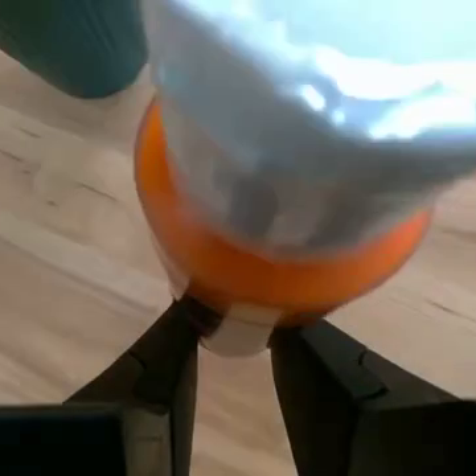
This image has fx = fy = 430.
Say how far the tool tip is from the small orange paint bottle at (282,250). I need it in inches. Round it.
Roughly 2 inches.
